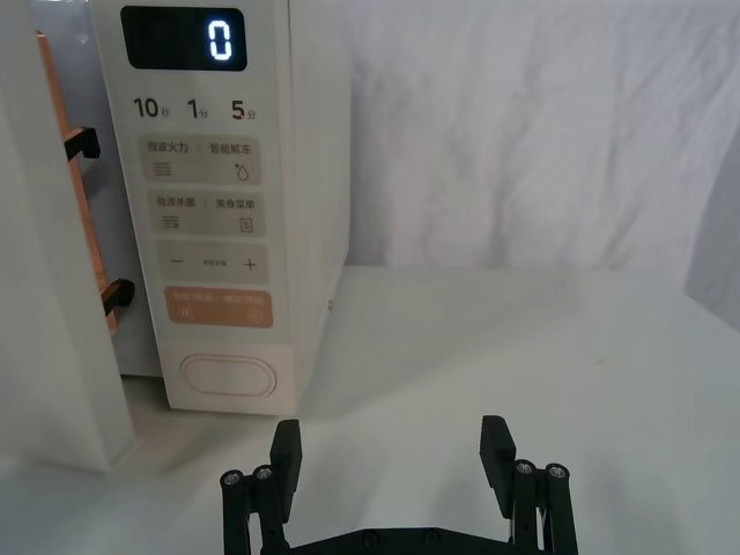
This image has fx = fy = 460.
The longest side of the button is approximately 6 centimeters.
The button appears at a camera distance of 27 centimeters.
